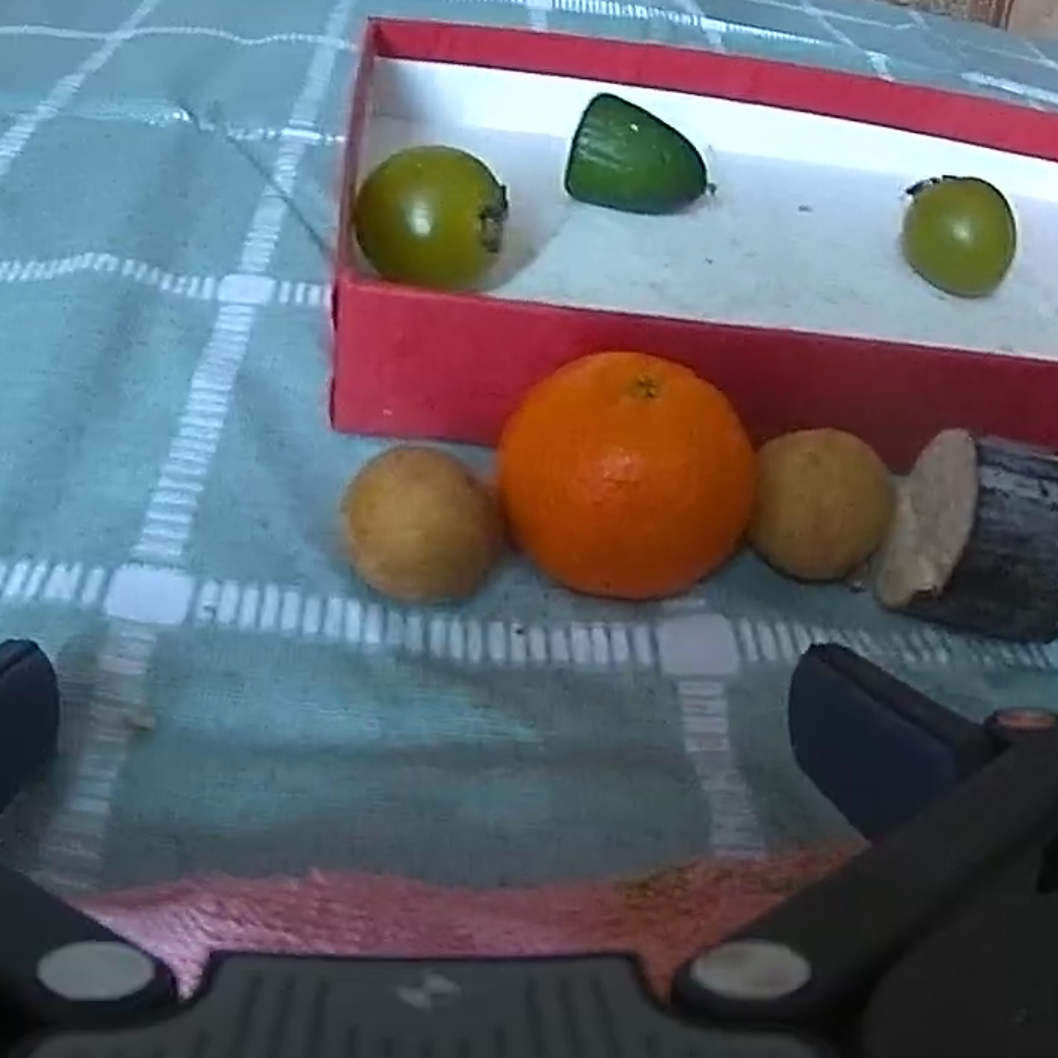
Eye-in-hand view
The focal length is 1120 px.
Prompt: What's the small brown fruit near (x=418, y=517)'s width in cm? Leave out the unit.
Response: 2.5

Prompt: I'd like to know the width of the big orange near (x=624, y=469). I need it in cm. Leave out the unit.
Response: 4.3

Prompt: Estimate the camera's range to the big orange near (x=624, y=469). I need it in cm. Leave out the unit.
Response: 17.3

